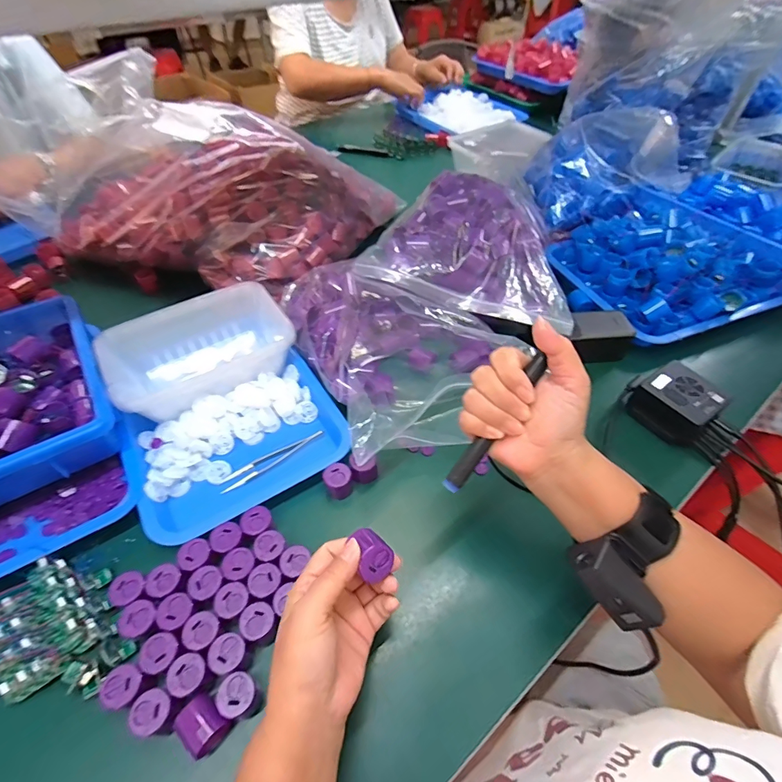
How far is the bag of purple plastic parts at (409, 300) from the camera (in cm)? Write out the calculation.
Opposite edges: (325, 386), (542, 227)
True span across the view ≈ 36.2 cm
Span in the image = √((542 − 325)² + (386 − 227)²) = 269 px
Focal length ≈ 410 px
Depth = focal length × true span / span in the image = 410 × 36.2 / 269 = 55.2 cm
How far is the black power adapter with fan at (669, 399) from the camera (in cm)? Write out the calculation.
Opposite edges: (636, 377), (704, 429)
True span across the view ≈ 10.3 cm
Span in the image = √((704 − 636)² + (429 − 377)²) = 86 px
Depth = focal length × true span / span in the image = 410 × 10.3 / 86 = 49.1 cm
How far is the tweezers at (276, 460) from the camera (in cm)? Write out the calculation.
Opposite edges: (222, 491), (324, 433)
True span across the view ≈ 13.2 cm
Span in the image = √((324 − 222)² + (491 − 433)²) = 117 px
Depth = focal length × true span / span in the image = 410 × 13.2 / 117 = 46.3 cm
